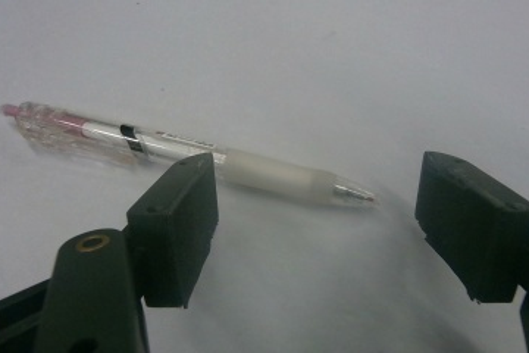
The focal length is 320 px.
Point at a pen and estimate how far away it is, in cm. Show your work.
Position in the image: (66, 131)
Edge pixels: (14, 119), (377, 202)
Span in pixels = sqrt((377 - 14)^2 + (202 - 119)^2) = 372 px
True span ≈ 14.3 cm
Depth = focal length * true span / span in pixels = 320 * 14.3 / 372 = 12.3 cm
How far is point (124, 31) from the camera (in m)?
0.16
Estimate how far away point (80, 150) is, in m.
0.13
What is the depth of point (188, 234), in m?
0.07
